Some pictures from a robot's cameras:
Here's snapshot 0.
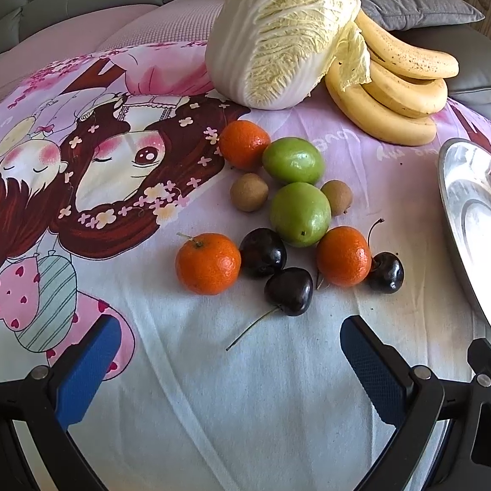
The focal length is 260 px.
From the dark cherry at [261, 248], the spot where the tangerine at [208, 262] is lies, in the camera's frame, 0.03 metres to the left, 0.01 metres down and 0.01 metres back.
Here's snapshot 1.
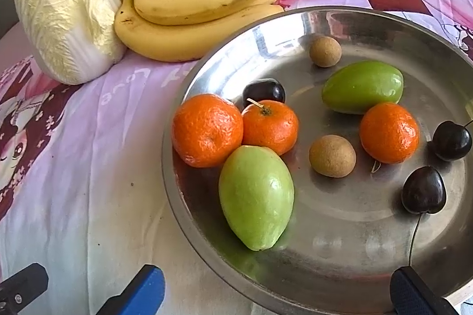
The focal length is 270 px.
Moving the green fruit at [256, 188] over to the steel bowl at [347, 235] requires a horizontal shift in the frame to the right.
